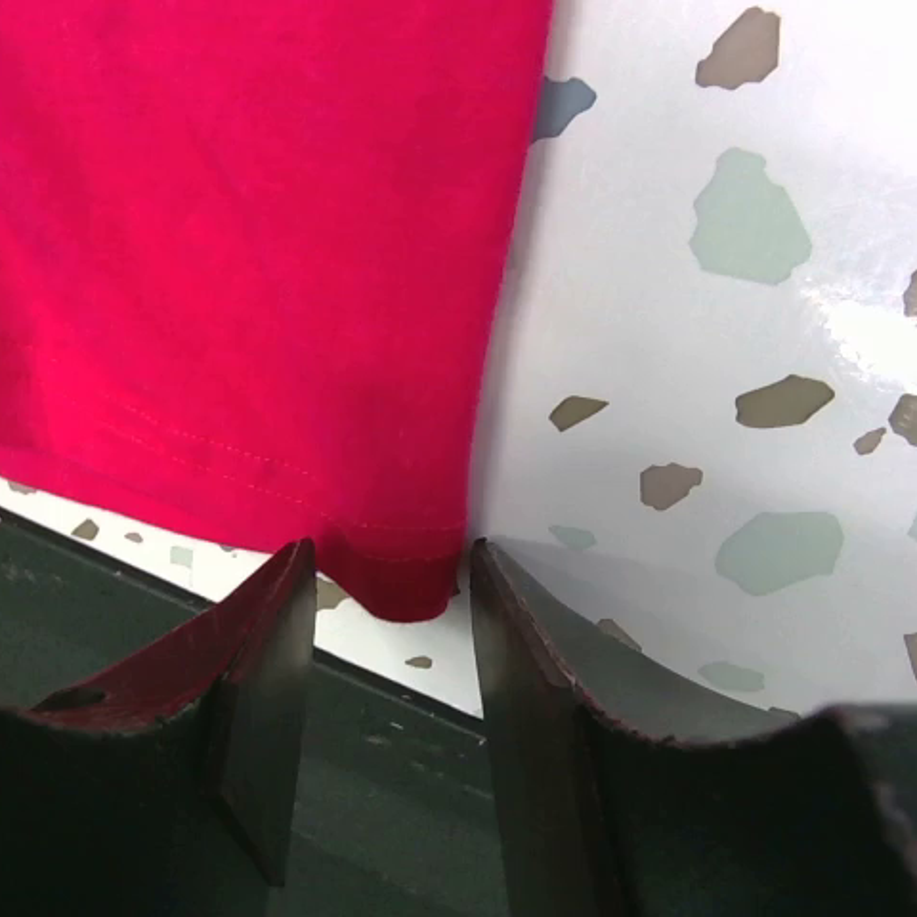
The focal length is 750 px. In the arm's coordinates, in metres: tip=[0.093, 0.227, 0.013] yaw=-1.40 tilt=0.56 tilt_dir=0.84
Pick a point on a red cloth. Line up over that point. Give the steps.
Red cloth: at (161, 258)
Where the gripper would land: (392, 560)
Gap right in the picture ≈ -0.046 m
Gap up in the picture ≈ 0.057 m
Picture right, in the arm's axes = (cos(yaw), sin(yaw)) = (cos(-1.40), sin(-1.40)) = (0.170, -0.985)
Picture up, in the arm's axes = (-sin(yaw), cos(yaw)) = (0.985, 0.170)
Move = gap right × picture right + gap up × picture up = -0.046 × (0.170, -0.985) + 0.057 × (0.985, 0.170) = (0.048, 0.055) m
Goal = tip + move = (0.093, 0.227) + (0.048, 0.055) = (0.141, 0.282) m
Distance to move = √(0.048² + 0.055²) = 0.073 m
Lined up before moving (within 0.02 m)? 0.073 ≥ 0.02, so no
